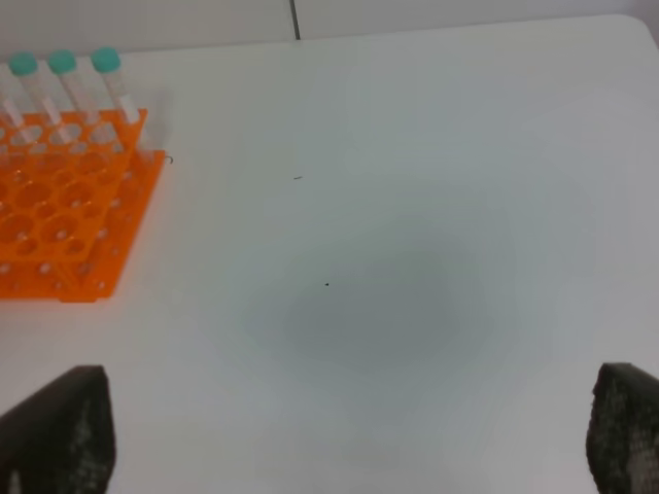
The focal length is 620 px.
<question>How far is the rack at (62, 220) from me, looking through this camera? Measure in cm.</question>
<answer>47.2 cm.</answer>
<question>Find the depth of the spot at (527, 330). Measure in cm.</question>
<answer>43.5 cm.</answer>
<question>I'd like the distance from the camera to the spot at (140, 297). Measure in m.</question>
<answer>0.485 m.</answer>
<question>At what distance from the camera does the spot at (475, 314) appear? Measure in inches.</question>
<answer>17.6 in.</answer>
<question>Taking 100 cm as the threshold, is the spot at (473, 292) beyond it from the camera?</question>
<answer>Nope.</answer>
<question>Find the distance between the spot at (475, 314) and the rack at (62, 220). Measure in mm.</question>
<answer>315 mm.</answer>
